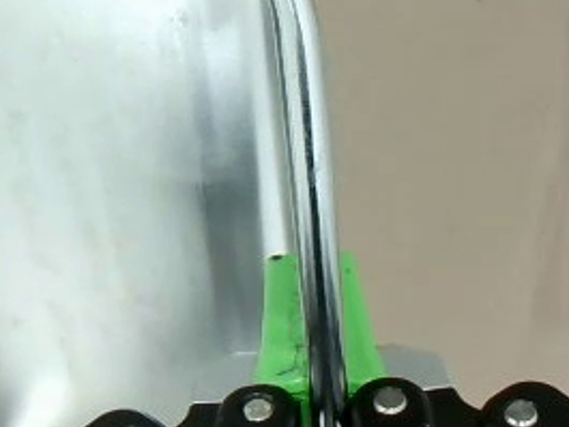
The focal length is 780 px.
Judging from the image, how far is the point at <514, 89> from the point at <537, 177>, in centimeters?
4cm
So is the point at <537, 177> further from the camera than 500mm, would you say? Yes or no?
No
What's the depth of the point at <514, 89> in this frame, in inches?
13in
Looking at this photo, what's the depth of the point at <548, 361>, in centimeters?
38cm
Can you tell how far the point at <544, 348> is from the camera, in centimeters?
38cm
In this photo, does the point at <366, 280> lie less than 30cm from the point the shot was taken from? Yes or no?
No
